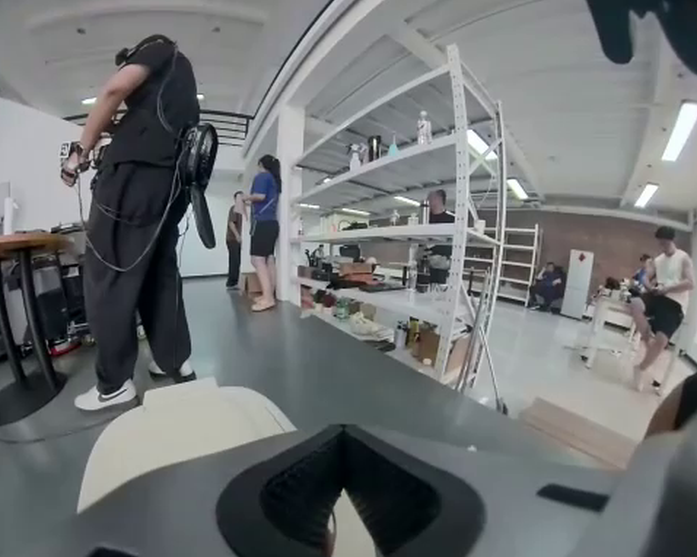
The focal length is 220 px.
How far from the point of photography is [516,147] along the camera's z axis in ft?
9.410

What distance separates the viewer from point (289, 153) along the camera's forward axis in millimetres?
2376

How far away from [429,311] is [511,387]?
1.138 metres

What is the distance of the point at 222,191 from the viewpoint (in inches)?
189.33

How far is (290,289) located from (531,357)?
2830 millimetres

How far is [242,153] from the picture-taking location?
12.938 feet

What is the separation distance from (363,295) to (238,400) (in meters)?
1.291

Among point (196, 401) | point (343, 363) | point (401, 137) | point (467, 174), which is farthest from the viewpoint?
point (401, 137)

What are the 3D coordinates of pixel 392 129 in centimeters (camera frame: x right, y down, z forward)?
(33.8, -114.6, 155.4)

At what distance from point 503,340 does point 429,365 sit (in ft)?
6.619

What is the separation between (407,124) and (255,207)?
5.261 feet

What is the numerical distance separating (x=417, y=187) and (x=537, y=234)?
475.6 cm

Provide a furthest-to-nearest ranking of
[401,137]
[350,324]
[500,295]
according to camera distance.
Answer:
[500,295] > [350,324] > [401,137]

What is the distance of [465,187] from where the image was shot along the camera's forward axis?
0.901 metres

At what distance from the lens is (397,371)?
3.432ft

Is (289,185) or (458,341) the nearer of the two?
(458,341)

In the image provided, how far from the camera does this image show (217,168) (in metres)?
3.913

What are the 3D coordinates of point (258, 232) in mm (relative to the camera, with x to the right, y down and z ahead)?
(-930, -500, 2223)

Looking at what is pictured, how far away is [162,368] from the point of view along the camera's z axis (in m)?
0.788

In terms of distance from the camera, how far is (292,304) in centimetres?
244.9

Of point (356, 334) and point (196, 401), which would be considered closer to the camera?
point (196, 401)

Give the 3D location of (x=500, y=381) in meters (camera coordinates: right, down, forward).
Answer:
(1.275, 0.803, 1.491)

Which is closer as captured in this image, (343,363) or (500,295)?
(343,363)
